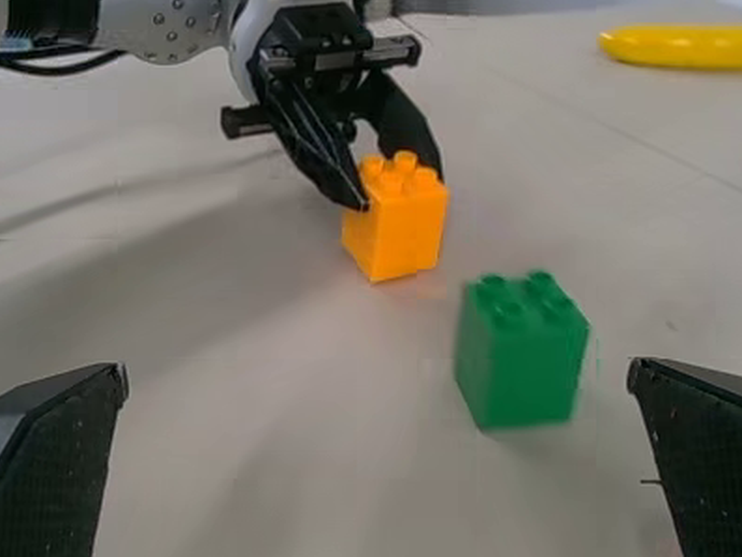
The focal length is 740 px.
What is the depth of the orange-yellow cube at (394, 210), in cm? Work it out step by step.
Real span ≈ 5.2 cm
Opposite edges: (385, 279), (403, 151)
Span in pixels = √((403 - 385)² + (279 - 151)²) = 129 px
Distance from the camera = focal length × real span / span in pixels = 740 × 5.2 / 129 = 29.8 cm
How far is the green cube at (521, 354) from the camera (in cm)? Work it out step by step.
Real span ≈ 4.7 cm
Opposite edges: (521, 279), (521, 427)
Span in pixels = 427 - 279 = 148 px
Distance from the camera = focal length × real span / span in pixels = 740 × 4.7 / 148 = 23.5 cm
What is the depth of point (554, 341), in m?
0.220
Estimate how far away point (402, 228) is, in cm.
29.6
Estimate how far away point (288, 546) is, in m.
0.198
